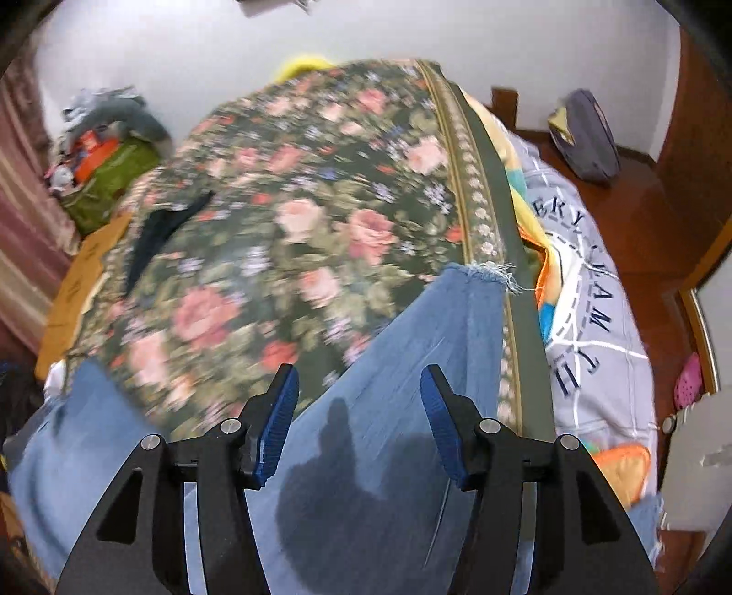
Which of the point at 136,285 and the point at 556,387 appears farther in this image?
the point at 136,285

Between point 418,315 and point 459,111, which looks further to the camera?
point 459,111

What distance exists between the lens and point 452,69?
88.3cm

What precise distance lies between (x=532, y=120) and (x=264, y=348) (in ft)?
5.220

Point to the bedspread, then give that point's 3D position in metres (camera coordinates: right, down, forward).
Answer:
(298, 182), at (-0.063, -0.127, 0.274)

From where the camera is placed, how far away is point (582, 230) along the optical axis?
0.220 meters

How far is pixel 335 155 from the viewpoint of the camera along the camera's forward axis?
0.316m

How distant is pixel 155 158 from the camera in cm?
118.4

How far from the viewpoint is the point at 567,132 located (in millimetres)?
852

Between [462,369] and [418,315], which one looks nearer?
[462,369]

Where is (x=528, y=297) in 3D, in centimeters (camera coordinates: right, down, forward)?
(14.8, -0.5, 21.4)

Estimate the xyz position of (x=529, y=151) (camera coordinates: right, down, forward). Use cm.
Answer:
(22.1, -19.7, 27.8)

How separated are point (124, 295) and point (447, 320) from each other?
54.0 centimetres

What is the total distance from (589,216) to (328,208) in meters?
0.292

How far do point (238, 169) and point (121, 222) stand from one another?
47.6 cm

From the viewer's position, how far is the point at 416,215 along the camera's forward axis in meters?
0.282

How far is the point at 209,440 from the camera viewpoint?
2.59 inches

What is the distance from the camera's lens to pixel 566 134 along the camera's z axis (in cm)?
86.2
